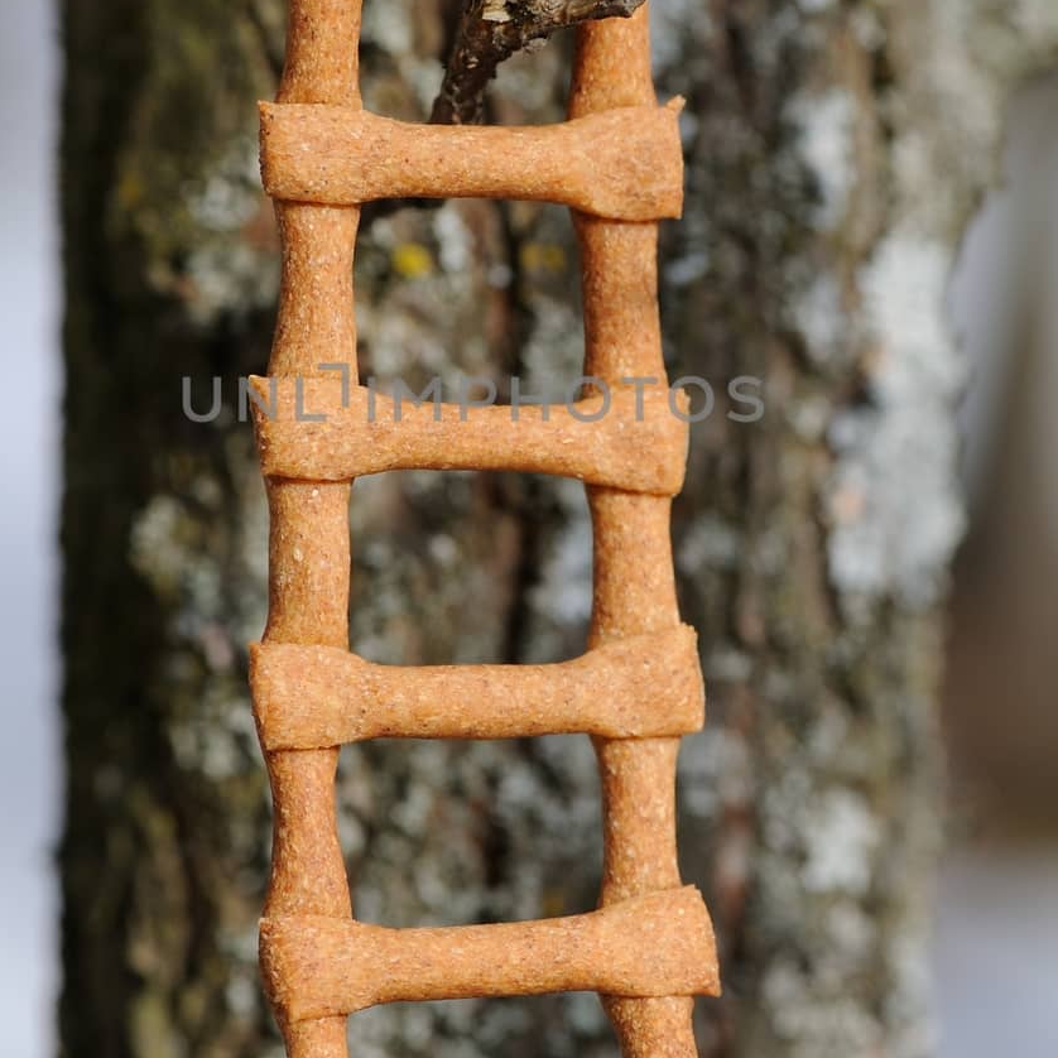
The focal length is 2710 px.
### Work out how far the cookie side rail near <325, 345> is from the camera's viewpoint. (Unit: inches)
I'd estimate 13.3 in.

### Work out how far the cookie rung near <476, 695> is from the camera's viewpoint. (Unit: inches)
I'd estimate 13.6 in.

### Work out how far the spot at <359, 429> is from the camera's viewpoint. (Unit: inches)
I'd estimate 13.2 in.

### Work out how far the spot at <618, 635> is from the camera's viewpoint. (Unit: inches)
I'd estimate 13.9 in.

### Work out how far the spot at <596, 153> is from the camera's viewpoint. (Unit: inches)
I'd estimate 13.7 in.

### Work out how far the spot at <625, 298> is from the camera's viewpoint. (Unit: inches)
I'd estimate 13.8 in.

